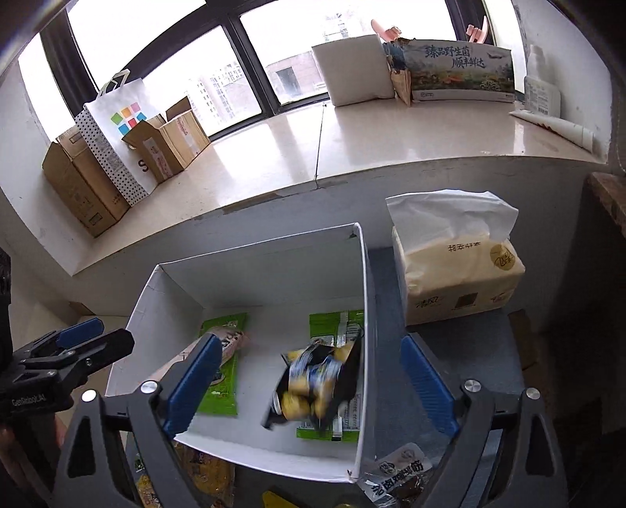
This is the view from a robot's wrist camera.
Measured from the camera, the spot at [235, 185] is 35.3 centimeters away.
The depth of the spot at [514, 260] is 17.3 centimeters.
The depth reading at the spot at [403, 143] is 27.6 centimeters.
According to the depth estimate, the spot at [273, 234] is 34.6 centimeters from the camera.
